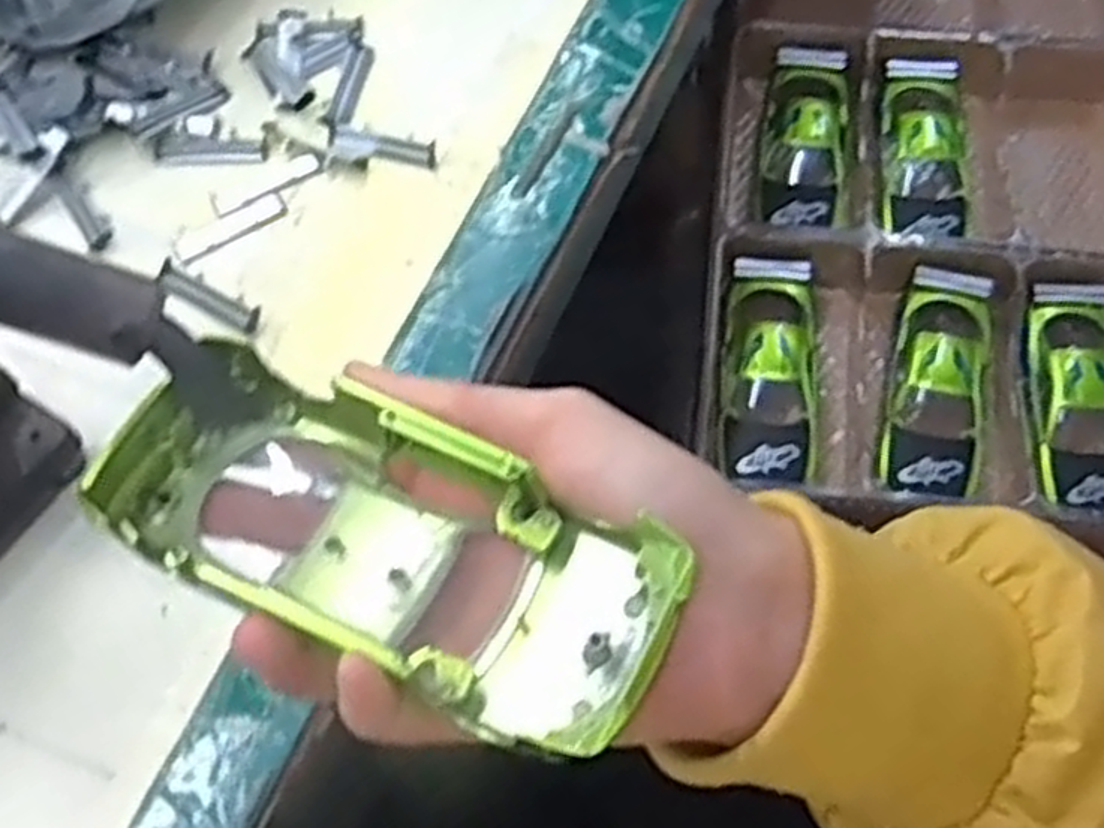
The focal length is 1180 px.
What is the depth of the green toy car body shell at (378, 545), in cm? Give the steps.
Edges: (129, 419), (655, 676)
True span: about 12.9 cm
Span in the image = sqrt((655 - 129)^2 + (676 - 419)^2) = 585 px
Depth = focal length * true span / span in the image = 1180 * 12.9 / 585 = 26.0 cm
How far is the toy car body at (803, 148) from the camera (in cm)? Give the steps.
Edges: (810, 46), (799, 227)
True span: about 10.8 cm
Span in the image = sqrt((810 - 799)^2 + (227 - 46)^2) = 181 px
Depth = focal length * true span / span in the image = 1180 * 10.8 / 181 = 70.4 cm
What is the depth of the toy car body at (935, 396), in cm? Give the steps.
Edges: (954, 271), (922, 496)
True span: about 12.0 cm
Span in the image = sqrt((954 - 922)^2 + (496 - 271)^2) = 227 px
Depth = focal length * true span / span in the image = 1180 * 12.0 / 227 = 62.4 cm
